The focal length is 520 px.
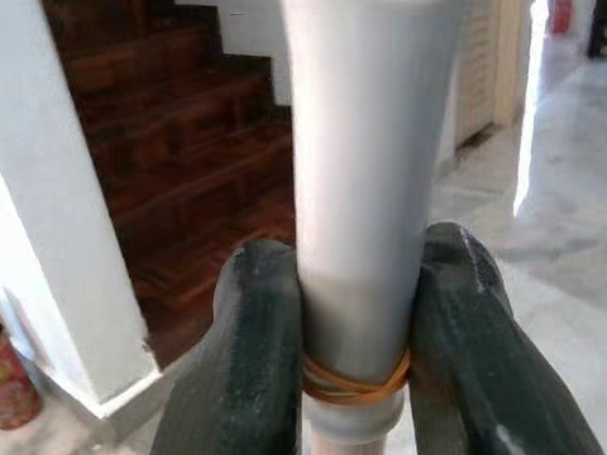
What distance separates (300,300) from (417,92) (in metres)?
0.035

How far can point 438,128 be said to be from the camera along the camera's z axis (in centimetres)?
6.9

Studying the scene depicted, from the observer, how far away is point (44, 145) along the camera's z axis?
824 millimetres

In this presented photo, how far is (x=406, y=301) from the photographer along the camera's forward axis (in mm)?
81

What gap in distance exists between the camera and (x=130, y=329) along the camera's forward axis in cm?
102.7

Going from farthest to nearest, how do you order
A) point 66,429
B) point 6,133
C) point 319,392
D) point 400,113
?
point 66,429, point 6,133, point 319,392, point 400,113

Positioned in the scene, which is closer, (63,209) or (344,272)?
(344,272)

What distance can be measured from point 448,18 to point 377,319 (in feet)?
0.144

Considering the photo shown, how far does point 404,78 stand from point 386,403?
0.195ft

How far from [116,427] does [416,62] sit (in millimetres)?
1138

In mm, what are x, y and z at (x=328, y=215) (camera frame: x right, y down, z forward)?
(4, -2, 72)

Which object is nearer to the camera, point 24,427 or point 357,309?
point 357,309

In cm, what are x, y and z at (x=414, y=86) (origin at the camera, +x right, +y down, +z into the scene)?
(1.4, -1.7, 6.2)

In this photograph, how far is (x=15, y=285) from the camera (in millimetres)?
1009

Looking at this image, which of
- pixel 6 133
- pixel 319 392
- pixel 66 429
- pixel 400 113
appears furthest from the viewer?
pixel 66 429

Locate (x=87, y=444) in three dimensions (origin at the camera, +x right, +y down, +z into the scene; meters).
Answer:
(-0.448, 0.452, 1.074)

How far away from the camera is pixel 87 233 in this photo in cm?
90.7

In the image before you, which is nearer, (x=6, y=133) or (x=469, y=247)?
(x=469, y=247)

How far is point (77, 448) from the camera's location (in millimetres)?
1067

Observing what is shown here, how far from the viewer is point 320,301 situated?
0.080m

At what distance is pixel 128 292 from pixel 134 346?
0.407 ft

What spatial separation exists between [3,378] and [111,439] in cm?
26.1

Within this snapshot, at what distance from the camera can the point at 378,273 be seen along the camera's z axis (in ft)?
0.246
